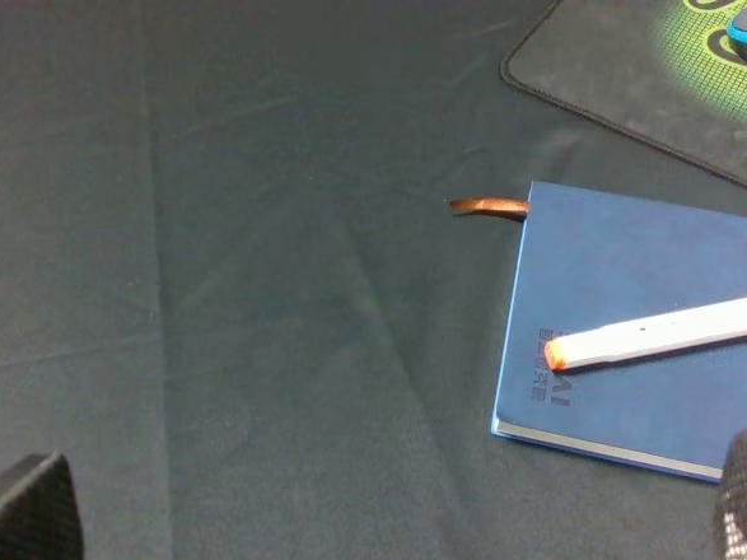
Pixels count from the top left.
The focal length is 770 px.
left or right to line up w/ the notebook at <605, 257>? right
How far should the end effector advance along its axis to be level with the notebook at <605, 257>? 28.2 centimeters
